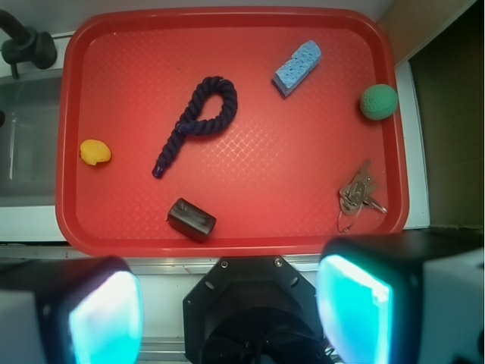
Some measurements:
[request] What's the actual width across the ball? Tell me briefly.
[reply] From the image, the width of the ball is estimated at 1.6 inches.
